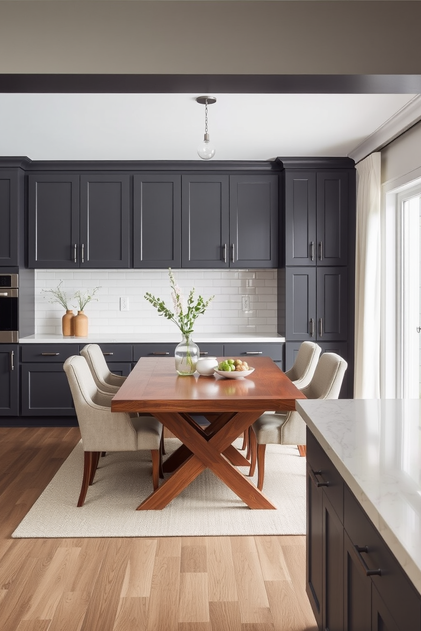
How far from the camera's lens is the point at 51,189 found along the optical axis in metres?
5.43

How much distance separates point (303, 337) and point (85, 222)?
95.4 inches

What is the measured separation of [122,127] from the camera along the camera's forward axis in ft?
14.0

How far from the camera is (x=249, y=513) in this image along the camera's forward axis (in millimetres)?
3173

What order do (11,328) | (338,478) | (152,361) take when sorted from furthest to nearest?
(11,328)
(152,361)
(338,478)

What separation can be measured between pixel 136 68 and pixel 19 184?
129 inches

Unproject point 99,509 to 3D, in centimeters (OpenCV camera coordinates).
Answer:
(-66, 115, 324)

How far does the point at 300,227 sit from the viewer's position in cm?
531

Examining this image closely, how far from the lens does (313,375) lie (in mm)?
4000

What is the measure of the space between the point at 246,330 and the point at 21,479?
2.89 m

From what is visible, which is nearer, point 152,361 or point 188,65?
point 188,65

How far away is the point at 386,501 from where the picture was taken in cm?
116

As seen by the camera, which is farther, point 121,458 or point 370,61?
point 121,458

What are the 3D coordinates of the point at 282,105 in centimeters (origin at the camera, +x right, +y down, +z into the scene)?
(49, -142, 373)

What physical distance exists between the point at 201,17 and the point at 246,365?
2060 mm

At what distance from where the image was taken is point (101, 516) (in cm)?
314

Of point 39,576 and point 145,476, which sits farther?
point 145,476

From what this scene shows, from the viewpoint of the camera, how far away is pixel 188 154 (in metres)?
5.18

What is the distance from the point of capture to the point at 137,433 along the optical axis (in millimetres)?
3249

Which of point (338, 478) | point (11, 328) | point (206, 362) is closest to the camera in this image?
point (338, 478)

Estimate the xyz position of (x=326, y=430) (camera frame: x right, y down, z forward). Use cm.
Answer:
(37, 37, 174)

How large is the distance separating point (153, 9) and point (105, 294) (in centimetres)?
377

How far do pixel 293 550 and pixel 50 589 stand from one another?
3.85 ft
